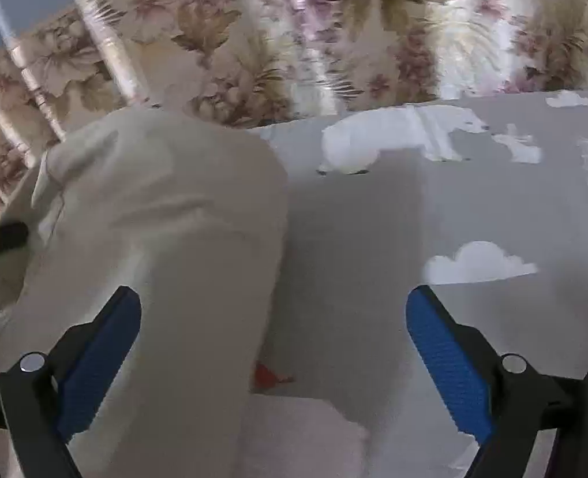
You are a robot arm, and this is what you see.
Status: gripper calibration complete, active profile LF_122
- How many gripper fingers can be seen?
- There are two gripper fingers in view.
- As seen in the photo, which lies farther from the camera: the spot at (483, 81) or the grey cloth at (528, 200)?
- the spot at (483, 81)
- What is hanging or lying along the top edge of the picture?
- A flower-patterned fabric
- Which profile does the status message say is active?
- LF_122
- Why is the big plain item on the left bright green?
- It isn't green; it's beige.
